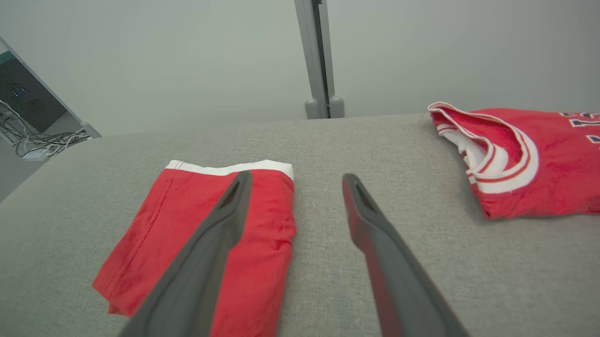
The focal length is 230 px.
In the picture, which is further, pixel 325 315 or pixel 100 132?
pixel 100 132

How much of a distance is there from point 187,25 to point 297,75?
297 millimetres

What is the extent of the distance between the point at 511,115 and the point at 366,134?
0.171 metres

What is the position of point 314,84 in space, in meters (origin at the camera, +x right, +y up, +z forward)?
(0.043, 0.218, 0.617)

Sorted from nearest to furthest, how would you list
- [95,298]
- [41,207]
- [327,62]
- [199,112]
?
[95,298], [41,207], [327,62], [199,112]

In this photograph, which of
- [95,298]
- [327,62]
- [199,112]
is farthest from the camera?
[199,112]

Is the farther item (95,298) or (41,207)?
(41,207)

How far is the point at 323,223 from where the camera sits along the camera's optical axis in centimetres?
23.4

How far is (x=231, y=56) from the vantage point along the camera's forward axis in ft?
1.958

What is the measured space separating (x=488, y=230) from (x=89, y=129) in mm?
1318

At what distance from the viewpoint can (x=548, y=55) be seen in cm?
45.2

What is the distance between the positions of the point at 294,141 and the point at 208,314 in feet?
0.975

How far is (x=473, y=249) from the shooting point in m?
0.192

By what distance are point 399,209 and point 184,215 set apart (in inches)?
8.44

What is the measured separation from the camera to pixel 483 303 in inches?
6.50

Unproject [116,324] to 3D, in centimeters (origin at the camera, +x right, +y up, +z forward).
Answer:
(-17.2, -15.2, 20.6)

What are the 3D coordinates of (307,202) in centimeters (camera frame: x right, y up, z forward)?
(1.0, -4.2, 25.6)

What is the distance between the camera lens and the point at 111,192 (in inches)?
13.45

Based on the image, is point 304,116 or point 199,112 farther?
point 199,112

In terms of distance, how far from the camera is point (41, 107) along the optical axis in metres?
1.576

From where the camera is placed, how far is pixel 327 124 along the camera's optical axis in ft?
1.241

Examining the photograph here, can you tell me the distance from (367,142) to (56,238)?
0.453 metres

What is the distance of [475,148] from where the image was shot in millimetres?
237
